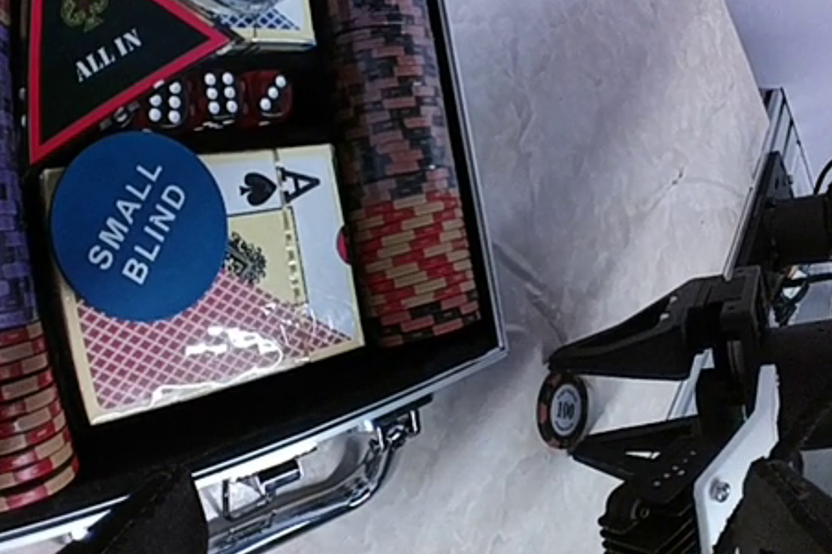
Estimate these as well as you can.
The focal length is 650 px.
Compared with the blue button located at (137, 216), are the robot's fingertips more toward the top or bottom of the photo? bottom
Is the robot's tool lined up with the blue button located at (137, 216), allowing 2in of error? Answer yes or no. no
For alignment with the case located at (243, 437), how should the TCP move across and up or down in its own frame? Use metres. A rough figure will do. left: 0.06m and down: 0.04m
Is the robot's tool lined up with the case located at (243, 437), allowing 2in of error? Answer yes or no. no
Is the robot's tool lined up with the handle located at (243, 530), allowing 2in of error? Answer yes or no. no
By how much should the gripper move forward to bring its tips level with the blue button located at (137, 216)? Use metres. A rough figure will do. 0.07m
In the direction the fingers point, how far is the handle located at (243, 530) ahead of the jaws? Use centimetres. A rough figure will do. 5cm
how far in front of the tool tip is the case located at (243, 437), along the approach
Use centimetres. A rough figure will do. 5cm
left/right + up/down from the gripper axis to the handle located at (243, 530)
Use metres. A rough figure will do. left: 0.07m and down: 0.09m
